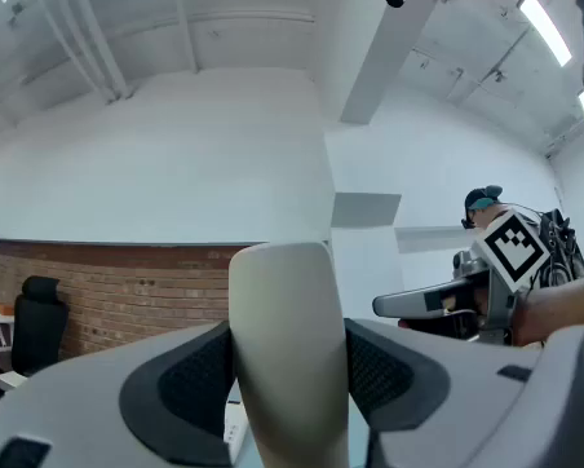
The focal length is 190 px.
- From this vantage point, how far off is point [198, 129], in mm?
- 1210 mm
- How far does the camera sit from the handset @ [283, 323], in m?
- 0.097 m
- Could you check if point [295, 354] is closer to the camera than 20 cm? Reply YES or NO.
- YES
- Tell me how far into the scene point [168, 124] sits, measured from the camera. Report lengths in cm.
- 119.3 cm
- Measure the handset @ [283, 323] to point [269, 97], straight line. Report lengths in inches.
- 68.7 in
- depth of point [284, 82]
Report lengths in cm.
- 147.3 cm
